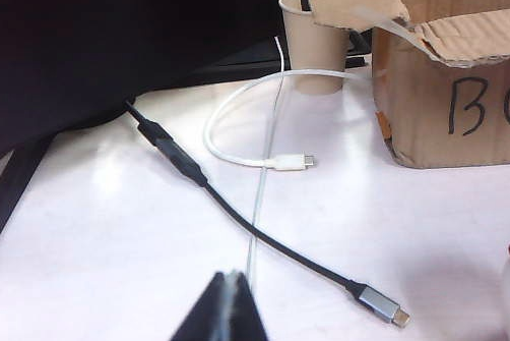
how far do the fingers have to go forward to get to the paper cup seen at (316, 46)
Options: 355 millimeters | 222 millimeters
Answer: 355 millimeters
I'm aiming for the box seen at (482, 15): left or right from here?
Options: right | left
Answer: right
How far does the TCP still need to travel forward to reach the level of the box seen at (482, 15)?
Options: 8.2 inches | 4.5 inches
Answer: 8.2 inches
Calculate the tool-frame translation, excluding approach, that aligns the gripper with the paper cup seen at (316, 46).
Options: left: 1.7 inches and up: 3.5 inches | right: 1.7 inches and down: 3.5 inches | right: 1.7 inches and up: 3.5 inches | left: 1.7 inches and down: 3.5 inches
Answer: right: 1.7 inches and down: 3.5 inches
